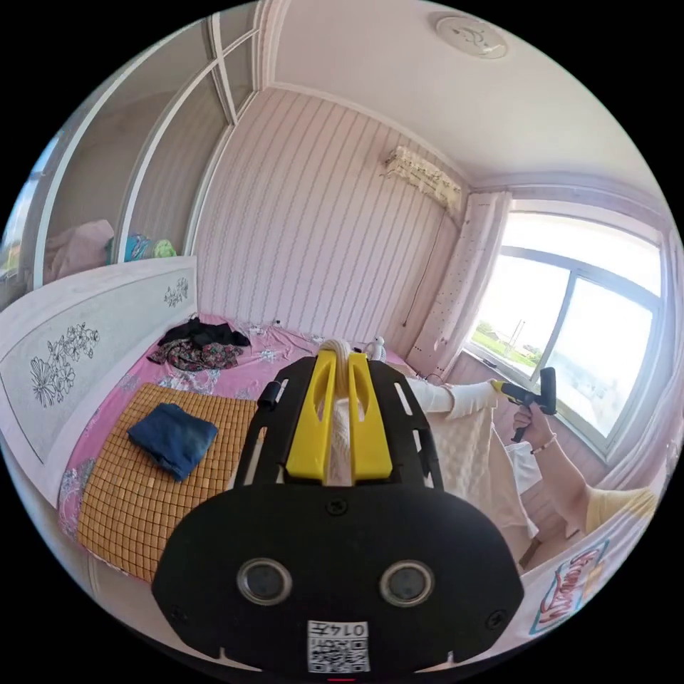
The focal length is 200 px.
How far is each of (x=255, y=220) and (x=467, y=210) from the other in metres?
2.295

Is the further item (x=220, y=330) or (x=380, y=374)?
(x=220, y=330)

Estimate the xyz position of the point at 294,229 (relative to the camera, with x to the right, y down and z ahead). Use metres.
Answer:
(-0.412, -0.991, 1.473)

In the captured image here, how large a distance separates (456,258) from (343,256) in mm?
1285

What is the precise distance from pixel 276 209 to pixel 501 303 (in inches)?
86.93

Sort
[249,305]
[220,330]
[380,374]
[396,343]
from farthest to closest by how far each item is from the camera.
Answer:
[396,343] > [249,305] > [220,330] > [380,374]

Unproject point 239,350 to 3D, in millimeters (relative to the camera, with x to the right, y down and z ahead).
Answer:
(-664, 11, 1170)

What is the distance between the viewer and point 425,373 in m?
2.024

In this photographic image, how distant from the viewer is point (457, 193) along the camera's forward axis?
1.584 m

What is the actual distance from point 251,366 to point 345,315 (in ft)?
3.699

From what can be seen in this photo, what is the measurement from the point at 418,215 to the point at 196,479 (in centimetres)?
245.8

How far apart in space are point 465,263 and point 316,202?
1597 mm

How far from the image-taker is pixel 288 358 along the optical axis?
4.359 feet

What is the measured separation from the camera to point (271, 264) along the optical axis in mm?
1549

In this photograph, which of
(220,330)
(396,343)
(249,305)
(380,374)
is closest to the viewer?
(380,374)

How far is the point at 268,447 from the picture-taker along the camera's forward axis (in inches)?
2.57

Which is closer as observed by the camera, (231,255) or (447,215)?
(231,255)

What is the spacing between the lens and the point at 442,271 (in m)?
2.032

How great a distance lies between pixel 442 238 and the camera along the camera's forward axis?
6.111ft

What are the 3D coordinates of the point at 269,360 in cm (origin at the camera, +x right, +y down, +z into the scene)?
(-47.4, 6.9, 122.8)

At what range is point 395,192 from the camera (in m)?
1.530

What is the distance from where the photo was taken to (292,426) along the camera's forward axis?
7.3cm

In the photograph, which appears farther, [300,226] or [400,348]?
[400,348]
